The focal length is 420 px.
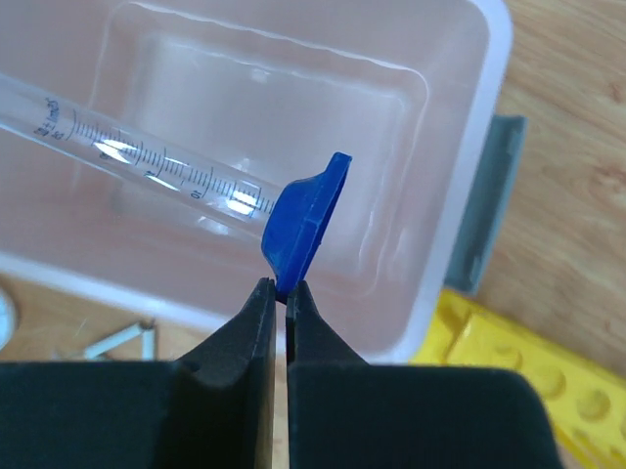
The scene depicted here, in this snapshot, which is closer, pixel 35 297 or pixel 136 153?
pixel 136 153

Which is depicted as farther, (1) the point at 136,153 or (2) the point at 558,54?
(2) the point at 558,54

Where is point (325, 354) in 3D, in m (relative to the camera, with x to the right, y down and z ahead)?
(0.002, 0.023, 0.081)

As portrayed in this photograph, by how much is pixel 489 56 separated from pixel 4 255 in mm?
287

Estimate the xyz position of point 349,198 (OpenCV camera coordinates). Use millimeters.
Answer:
(31, -31, 365)

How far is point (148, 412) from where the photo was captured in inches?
1.23

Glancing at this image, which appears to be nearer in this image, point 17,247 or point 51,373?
point 51,373

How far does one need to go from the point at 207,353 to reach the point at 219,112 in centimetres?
31.8

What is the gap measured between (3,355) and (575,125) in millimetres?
562

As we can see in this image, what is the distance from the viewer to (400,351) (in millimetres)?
229

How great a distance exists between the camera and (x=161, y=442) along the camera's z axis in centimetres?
3.3

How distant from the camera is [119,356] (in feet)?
1.279

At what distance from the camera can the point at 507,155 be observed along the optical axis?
9.17 inches

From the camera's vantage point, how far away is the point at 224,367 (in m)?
0.071

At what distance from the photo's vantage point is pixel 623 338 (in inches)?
14.45

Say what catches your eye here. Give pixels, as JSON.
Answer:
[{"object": "clear cylinder", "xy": [136, 161]}]

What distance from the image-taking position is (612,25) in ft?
1.135

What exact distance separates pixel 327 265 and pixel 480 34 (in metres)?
0.215
